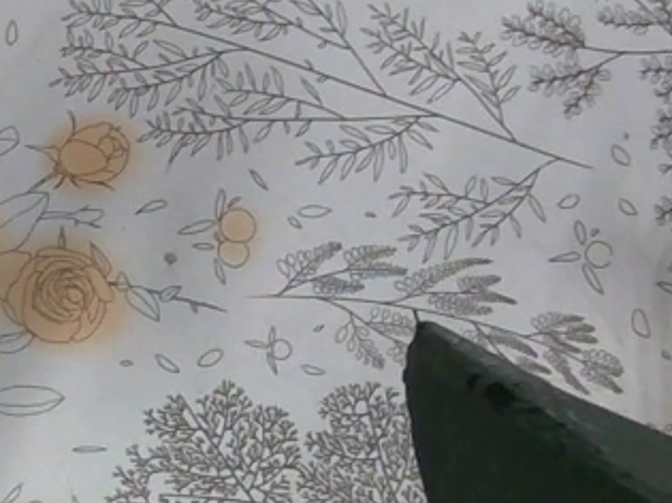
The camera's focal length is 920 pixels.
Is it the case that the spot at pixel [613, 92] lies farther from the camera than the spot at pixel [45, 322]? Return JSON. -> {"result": true}
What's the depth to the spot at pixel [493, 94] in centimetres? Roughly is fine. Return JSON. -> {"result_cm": 28}
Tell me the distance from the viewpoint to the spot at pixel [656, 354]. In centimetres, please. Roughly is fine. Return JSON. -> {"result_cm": 29}
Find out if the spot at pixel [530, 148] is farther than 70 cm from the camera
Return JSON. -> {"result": false}
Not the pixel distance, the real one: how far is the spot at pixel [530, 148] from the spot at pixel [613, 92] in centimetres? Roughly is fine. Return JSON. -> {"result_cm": 3}
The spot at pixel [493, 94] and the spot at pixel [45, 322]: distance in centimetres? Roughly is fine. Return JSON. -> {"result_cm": 14}
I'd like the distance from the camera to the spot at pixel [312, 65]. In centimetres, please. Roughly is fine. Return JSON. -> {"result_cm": 26}
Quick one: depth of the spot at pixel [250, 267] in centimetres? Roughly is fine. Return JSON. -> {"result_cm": 26}
